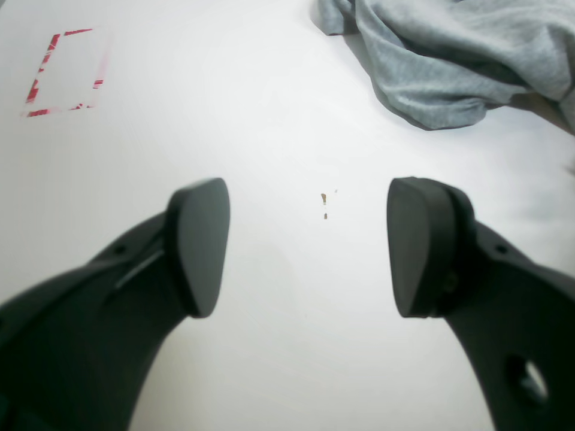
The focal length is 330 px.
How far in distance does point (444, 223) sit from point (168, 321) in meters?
0.073

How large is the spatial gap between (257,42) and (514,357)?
1.307 ft

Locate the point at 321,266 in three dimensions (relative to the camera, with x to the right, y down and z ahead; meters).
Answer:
(0.024, 0.035, 0.223)

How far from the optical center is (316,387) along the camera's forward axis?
0.185 m

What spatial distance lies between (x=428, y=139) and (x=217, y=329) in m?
0.214

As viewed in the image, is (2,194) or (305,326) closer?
(305,326)

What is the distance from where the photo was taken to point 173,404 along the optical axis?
20.1 cm

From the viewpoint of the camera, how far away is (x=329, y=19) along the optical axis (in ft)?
1.168

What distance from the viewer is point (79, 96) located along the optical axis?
396mm

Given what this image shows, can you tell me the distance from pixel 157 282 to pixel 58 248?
0.841ft

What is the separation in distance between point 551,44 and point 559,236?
14.5 cm

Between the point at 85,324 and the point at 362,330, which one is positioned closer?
the point at 85,324

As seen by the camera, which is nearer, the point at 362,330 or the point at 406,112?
the point at 362,330

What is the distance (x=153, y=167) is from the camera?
310mm

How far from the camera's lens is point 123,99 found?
14.80 inches

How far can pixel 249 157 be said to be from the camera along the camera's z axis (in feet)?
0.952

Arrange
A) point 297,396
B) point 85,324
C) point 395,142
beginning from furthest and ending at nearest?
point 395,142 → point 297,396 → point 85,324

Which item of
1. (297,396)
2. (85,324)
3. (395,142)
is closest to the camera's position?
(85,324)

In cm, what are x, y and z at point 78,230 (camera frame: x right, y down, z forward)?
(-17.5, 1.3, 29.0)

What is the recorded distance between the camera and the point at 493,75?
0.251 meters

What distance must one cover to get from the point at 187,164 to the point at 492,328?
0.914 ft

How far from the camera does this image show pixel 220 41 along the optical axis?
0.398 metres

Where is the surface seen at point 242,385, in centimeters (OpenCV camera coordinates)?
(-2.7, 10.2, 19.6)
